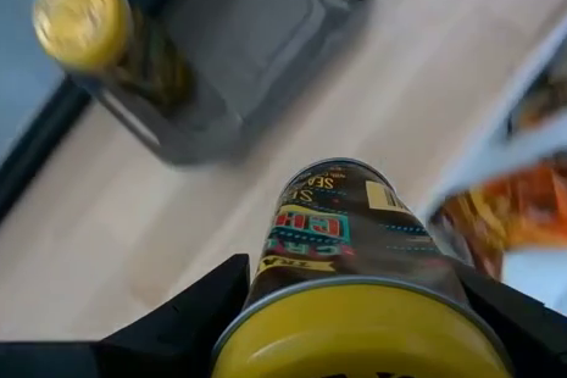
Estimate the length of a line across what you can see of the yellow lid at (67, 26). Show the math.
Real span ≈ 5.0 cm
Opposite edges: (34, 26), (129, 26)
Span in pixels = 129 − 34 = 95 px
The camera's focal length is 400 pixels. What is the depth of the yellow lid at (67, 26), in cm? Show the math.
Depth = focal length × real span / span in pixels = 400 × 5.0 / 95 = 21.1 cm
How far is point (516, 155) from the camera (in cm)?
28.5
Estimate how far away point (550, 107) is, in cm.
28.0
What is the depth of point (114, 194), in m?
0.32
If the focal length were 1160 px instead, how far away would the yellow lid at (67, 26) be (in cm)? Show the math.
Depth = focal length × real span / span in pixels = 1160 × 5.0 / 95 = 61.1 cm
